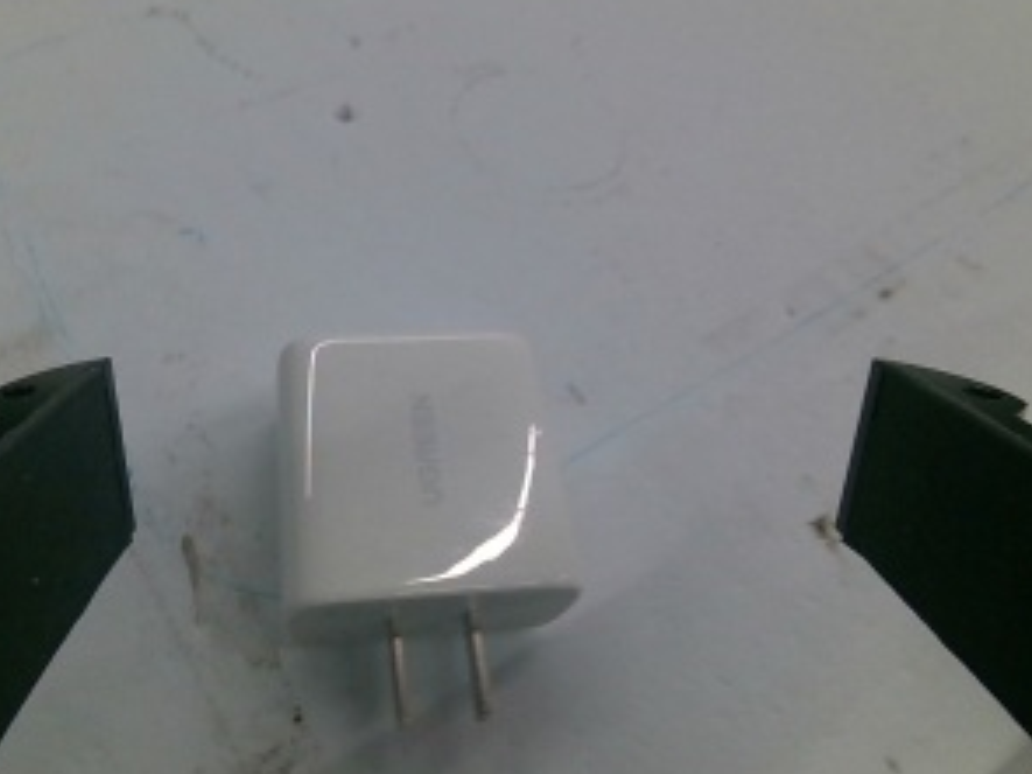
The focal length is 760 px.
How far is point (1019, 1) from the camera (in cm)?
28.8
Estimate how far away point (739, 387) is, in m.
0.174
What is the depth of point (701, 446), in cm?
16.4
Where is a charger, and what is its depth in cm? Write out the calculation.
Pixel: (428, 548)
Opposite edges: (280, 535), (563, 519)
Size in pixels = sqrt((563 - 280)**2 + (535 - 519)**2) = 283 px
True size ~ 4.4 cm
Depth = focal length * true size / size in pixels = 760 * 4.4 / 283 = 11.8 cm
